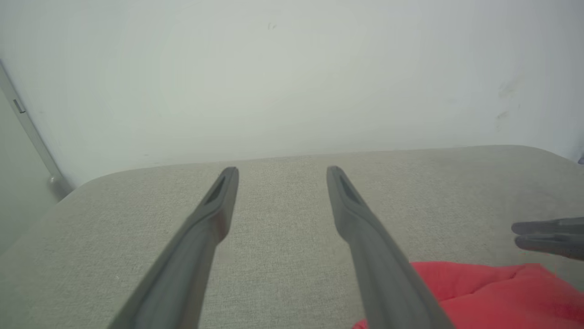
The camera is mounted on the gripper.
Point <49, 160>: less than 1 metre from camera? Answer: Yes
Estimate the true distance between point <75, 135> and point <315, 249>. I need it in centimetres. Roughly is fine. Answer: 74 centimetres
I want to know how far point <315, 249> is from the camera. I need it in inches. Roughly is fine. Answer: 10 inches
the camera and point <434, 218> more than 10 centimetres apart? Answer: Yes
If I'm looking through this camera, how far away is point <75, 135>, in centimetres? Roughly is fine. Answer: 61 centimetres
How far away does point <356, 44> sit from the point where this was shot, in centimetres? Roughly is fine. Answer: 56 centimetres
